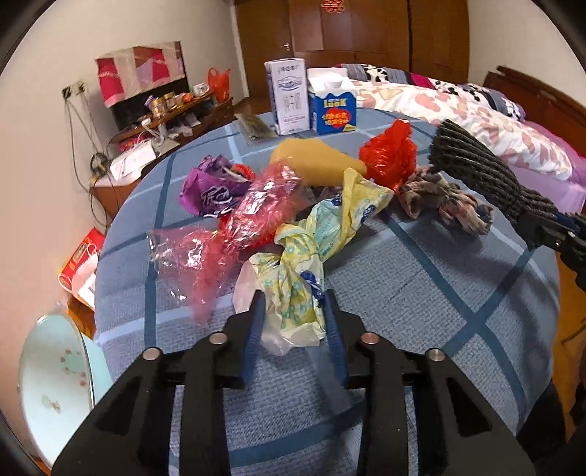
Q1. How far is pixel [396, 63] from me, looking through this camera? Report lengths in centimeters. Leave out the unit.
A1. 216.0

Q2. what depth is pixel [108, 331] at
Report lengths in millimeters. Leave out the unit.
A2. 126

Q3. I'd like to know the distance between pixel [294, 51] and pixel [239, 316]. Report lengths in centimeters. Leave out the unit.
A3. 352.7

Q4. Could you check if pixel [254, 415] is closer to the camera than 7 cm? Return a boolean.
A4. false

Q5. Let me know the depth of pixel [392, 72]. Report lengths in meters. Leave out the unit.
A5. 1.189

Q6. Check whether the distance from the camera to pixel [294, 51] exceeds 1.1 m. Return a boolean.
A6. true

